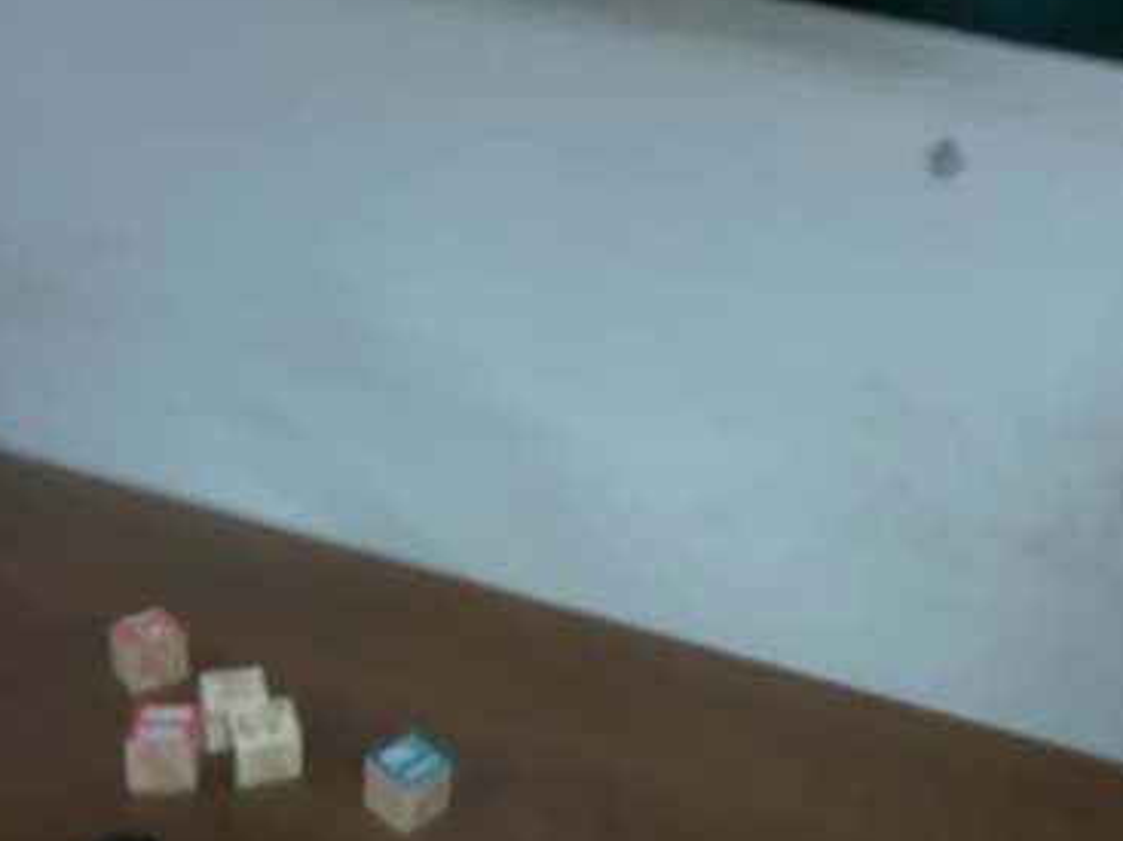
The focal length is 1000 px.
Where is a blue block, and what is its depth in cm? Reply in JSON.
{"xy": [405, 778], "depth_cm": 48.0}
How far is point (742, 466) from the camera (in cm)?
62.4
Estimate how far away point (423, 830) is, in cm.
49.5
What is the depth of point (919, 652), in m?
0.648
